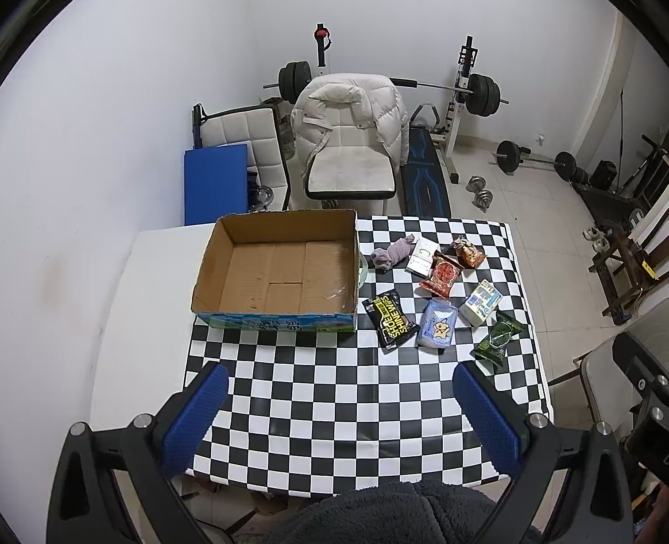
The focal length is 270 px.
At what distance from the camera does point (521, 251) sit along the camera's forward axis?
4.858 feet

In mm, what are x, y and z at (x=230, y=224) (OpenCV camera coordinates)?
(-257, -118, 630)

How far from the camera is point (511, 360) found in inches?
19.38

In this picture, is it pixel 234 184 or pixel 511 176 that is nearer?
pixel 234 184

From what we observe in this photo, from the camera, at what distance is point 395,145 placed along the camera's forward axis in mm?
1305

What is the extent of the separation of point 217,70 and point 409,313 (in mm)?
1470

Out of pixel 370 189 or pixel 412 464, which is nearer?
pixel 412 464

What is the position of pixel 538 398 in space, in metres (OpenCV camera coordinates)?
(0.463, 0.281, 0.437)

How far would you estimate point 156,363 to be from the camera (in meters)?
0.533

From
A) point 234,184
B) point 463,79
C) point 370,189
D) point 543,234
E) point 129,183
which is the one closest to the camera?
point 129,183

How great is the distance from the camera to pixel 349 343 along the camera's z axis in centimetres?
54.6

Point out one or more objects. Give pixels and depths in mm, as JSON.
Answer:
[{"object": "red snack bag", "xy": [442, 275], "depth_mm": 583}, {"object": "rolled grey sock", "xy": [392, 257], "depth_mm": 613}, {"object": "pale blue pouch", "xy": [438, 324], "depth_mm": 527}, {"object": "green packet", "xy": [497, 337], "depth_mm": 490}, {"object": "white jacket", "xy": [388, 114], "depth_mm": 1192}, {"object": "open cardboard box", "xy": [278, 272], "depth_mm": 636}]

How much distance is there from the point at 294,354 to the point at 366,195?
90.1 centimetres

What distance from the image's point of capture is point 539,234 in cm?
155.0

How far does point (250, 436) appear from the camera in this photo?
449mm

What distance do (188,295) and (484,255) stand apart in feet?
2.505

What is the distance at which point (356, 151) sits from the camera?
138.0 centimetres

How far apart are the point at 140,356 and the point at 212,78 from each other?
4.283 ft
